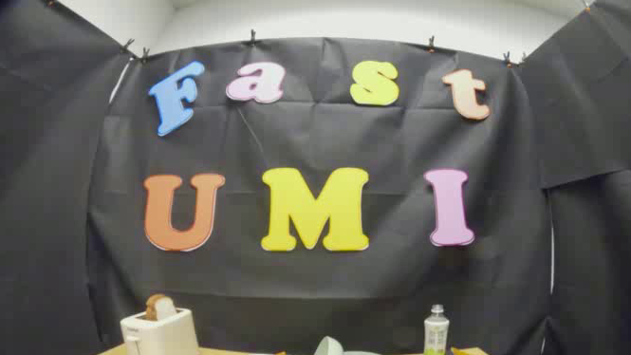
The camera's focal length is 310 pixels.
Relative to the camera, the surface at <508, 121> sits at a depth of 1.07 meters.
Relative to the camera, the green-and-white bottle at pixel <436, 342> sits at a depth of 0.57 meters.
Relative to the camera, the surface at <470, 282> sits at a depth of 0.89 meters.
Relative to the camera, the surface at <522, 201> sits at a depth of 0.96 meters.
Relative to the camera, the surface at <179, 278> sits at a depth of 0.93 meters.
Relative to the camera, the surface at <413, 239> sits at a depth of 0.95 meters.
